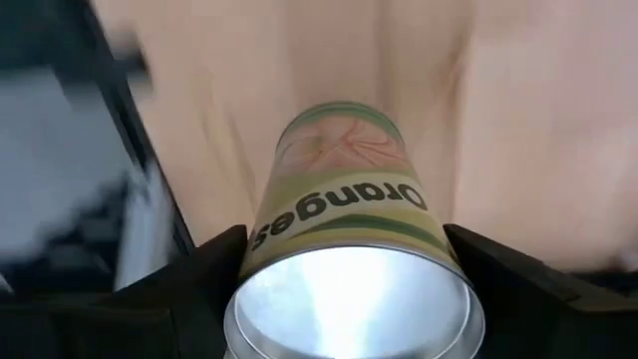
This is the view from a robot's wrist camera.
1. Describe the move, relative to the hand, that would put the fingertips at the can at <355, 290>.
Approximately 0.2 centimeters to the right, 1.2 centimeters down and 1.3 centimeters back.
